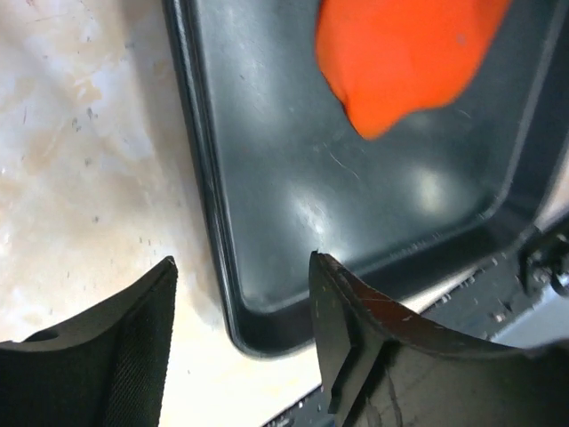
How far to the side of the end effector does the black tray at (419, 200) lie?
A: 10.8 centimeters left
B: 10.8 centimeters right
B
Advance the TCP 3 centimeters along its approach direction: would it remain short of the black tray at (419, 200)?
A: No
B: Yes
B
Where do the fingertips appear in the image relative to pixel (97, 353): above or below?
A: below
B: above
B
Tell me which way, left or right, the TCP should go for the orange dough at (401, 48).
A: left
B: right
B
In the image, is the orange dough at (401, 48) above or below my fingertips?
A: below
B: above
B
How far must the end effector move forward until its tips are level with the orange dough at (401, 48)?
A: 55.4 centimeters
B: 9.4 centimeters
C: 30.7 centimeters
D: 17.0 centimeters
B
